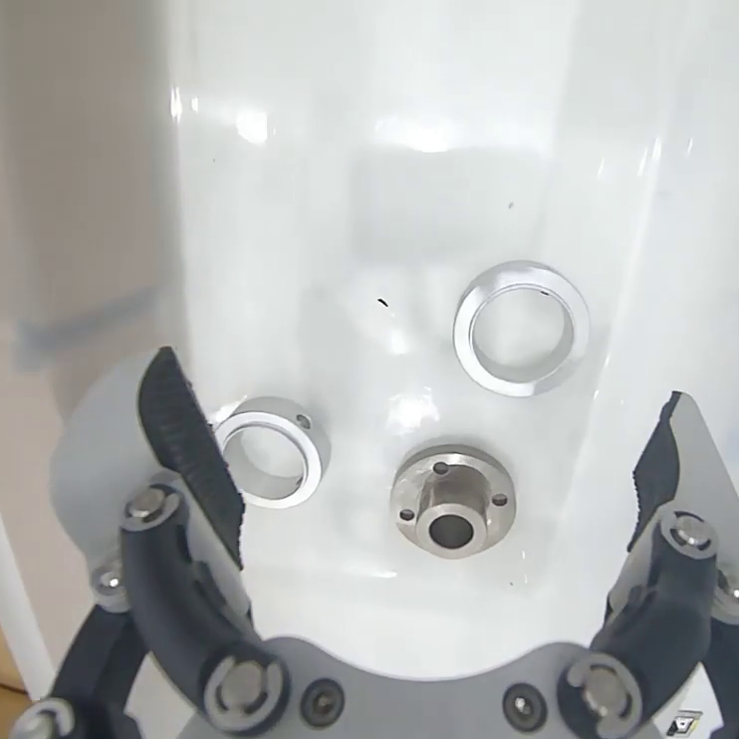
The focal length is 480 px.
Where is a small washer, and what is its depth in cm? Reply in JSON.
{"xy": [276, 414], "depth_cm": 19.9}
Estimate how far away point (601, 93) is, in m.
0.156
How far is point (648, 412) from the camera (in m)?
0.196
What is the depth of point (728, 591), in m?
0.077
